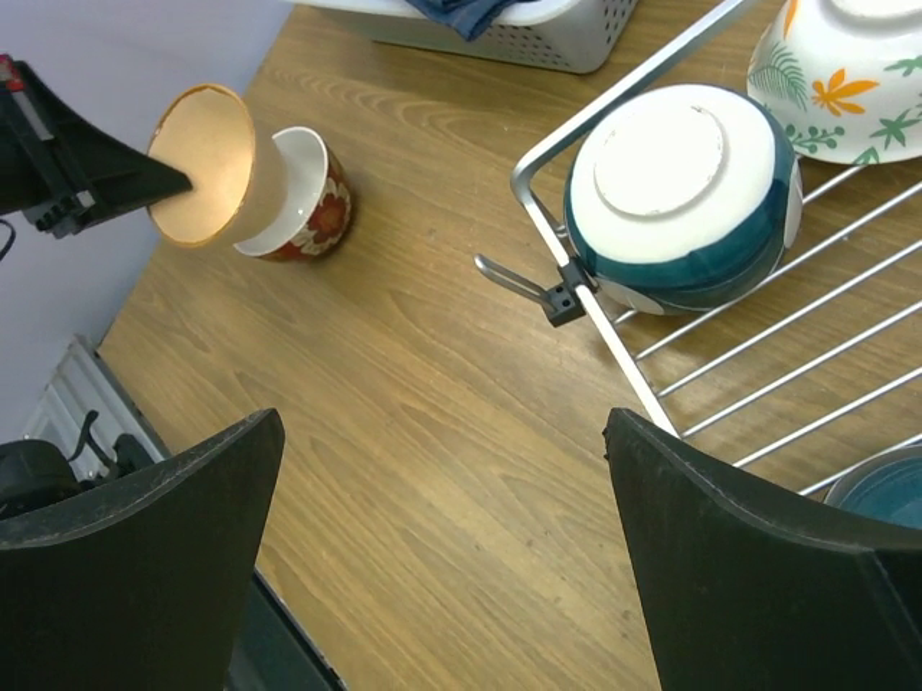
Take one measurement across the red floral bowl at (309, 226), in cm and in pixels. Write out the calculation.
Physical span ≈ 9.7 cm
Edge pixels: (283, 259), (324, 142)
Span in the image = √((324 - 283)² + (259 - 142)²) = 124 px
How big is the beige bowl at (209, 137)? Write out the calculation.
Physical span ≈ 11.2 cm
Edge pixels: (217, 85), (217, 245)
Span in the image = 245 - 85 = 160 px
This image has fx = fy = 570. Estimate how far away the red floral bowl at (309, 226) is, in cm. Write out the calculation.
Depth = focal length × physical span / span in the image = 570 × 9.7 / 124 = 44.6 cm
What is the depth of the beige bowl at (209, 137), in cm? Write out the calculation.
Depth = focal length × physical span / span in the image = 570 × 11.2 / 160 = 39.9 cm
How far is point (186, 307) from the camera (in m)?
0.59
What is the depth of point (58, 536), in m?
0.07
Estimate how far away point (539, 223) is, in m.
0.32
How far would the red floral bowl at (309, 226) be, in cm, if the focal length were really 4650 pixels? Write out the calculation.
Depth = focal length × physical span / span in the image = 4650 × 9.7 / 124 = 363.8 cm
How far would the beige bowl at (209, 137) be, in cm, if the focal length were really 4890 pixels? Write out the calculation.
Depth = focal length × physical span / span in the image = 4890 × 11.2 / 160 = 342.3 cm
